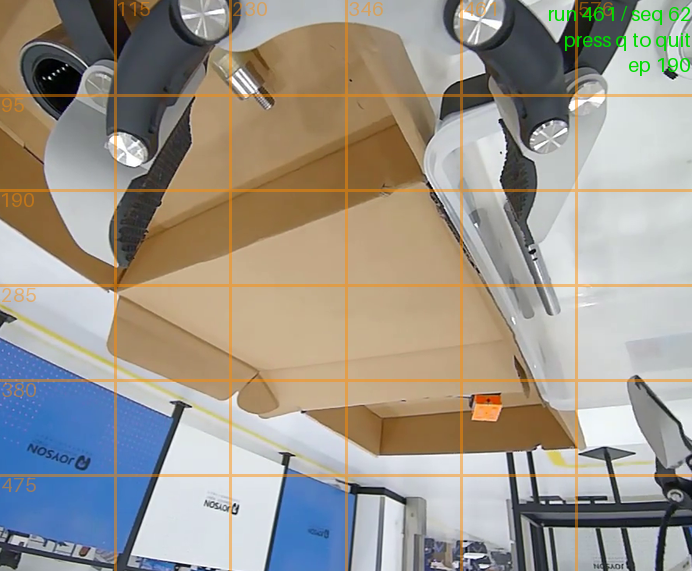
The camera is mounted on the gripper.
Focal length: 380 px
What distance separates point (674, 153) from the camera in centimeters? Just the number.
24.5
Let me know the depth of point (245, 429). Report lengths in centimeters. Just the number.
320.1
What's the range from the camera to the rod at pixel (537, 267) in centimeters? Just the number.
33.0
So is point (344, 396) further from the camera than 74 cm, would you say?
Nope.
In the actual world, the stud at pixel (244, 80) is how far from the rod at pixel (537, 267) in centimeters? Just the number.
27.3
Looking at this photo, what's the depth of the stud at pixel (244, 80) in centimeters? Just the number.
21.7
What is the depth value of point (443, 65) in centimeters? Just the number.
21.3
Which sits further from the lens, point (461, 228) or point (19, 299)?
point (19, 299)
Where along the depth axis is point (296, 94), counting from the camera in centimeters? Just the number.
23.8
